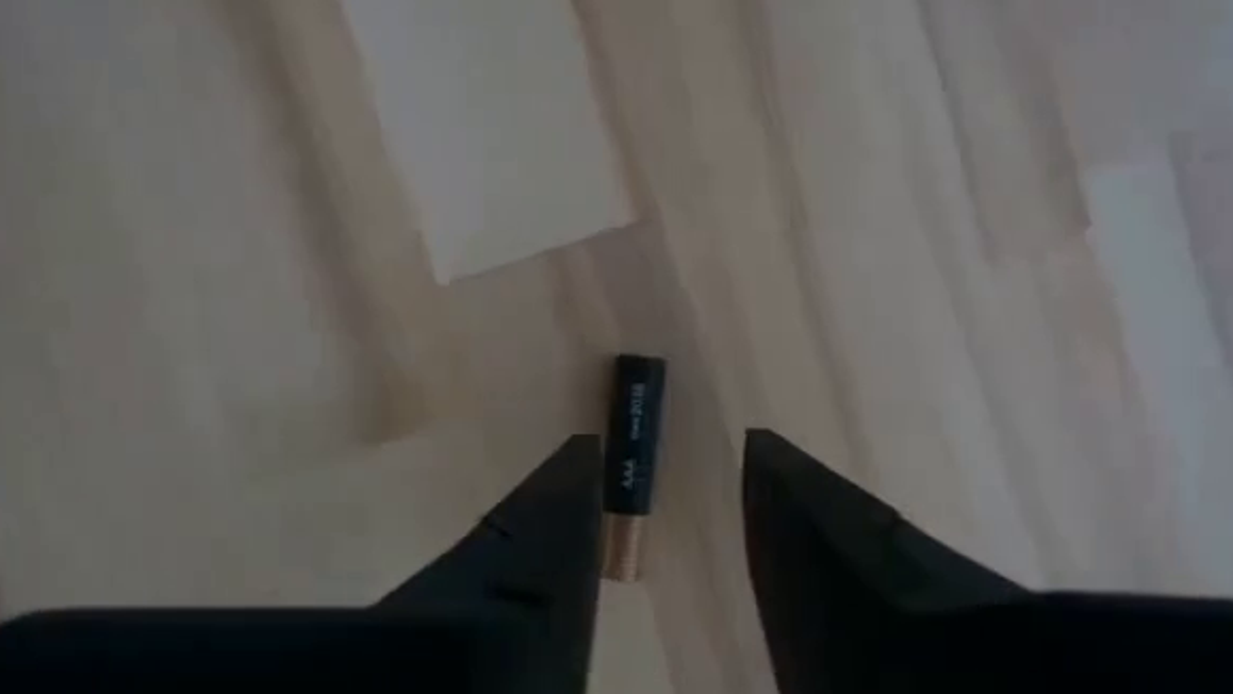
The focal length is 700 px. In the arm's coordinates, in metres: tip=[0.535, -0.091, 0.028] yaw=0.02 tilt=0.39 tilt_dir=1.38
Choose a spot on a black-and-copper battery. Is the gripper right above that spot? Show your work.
Black-and-copper battery: at (639, 371)
Where the gripper would land: (636, 441)
Offset right in the image ≈ 0.000 m
Offset up in the image ≈ 0.013 m
Image right, in the arm's axes = (cos(yaw), sin(yaw)) = (cos(0.02), sin(0.02)) = (1.000, 0.020)
Image up, in the arm's axes = (-sin(yaw), cos(yaw)) = (-0.020, 1.000)
Move = offset right × image right + offset up × image up = 0.000 × (1.000, 0.020) + 0.013 × (-0.020, 1.000) = (0.000, 0.013) m
Target = tip + move = (0.535, -0.091) + (0.000, 0.013) = (0.535, -0.078) m
Length of the move = √(0.000² + 0.013²) = 0.013 m
Lined up (within 0.02 m)? 0.013 < 0.02, so yes
